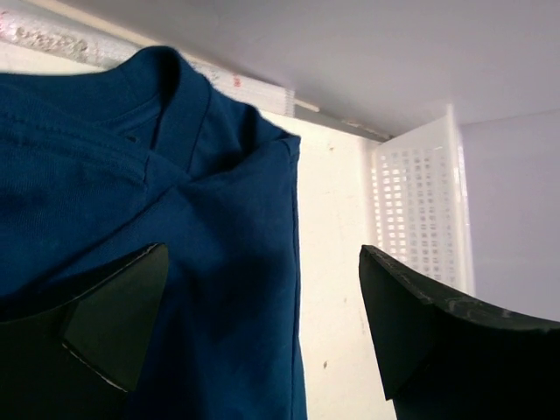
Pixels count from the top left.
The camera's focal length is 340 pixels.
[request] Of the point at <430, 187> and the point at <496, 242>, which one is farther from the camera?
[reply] the point at <496, 242>
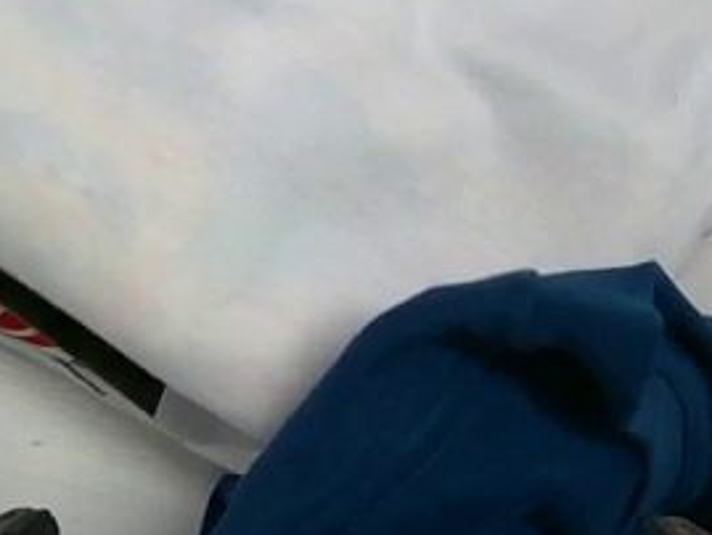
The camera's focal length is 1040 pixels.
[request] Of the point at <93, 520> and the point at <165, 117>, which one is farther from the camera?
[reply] the point at <93, 520>
